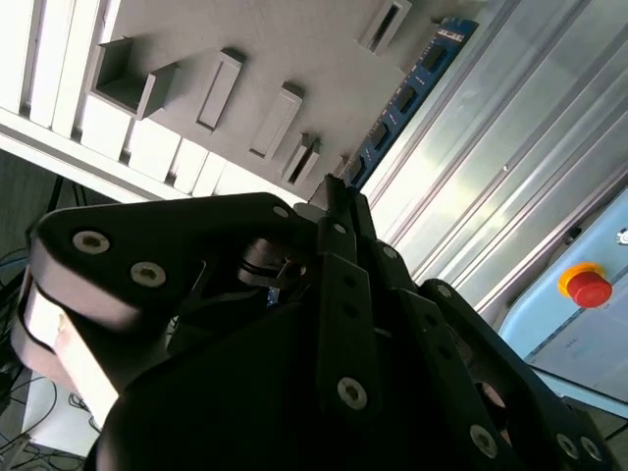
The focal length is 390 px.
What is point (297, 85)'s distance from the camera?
0.28m

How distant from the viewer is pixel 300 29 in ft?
0.85

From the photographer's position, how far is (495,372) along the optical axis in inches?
4.05

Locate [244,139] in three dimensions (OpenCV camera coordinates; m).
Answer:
(-0.053, -0.071, 0.300)

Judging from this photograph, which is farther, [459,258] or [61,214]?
[459,258]

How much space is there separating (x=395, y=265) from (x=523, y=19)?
0.23 metres

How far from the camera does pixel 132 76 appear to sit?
279 mm

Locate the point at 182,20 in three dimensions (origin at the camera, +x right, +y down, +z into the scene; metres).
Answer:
(-0.088, -0.143, 0.258)

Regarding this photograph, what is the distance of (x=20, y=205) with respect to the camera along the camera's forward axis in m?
1.29

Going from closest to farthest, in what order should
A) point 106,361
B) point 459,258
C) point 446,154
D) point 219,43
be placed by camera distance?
point 106,361 < point 219,43 < point 446,154 < point 459,258

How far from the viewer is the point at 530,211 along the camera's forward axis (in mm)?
332

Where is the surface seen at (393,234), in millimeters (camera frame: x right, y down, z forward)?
(73, 1, 350)

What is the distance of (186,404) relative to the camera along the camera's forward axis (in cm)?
5.9

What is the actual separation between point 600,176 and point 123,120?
38.6 cm

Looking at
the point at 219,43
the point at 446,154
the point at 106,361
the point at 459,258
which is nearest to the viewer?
the point at 106,361

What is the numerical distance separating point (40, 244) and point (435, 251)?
1.086 ft

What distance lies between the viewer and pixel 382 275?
0.12 m

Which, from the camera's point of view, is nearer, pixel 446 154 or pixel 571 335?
pixel 446 154

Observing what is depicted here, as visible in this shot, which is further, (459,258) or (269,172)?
(459,258)

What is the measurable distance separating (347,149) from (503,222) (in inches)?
6.08

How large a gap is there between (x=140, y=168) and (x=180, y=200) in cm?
25.5

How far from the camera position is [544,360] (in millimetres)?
379

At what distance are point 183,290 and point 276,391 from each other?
0.03 m
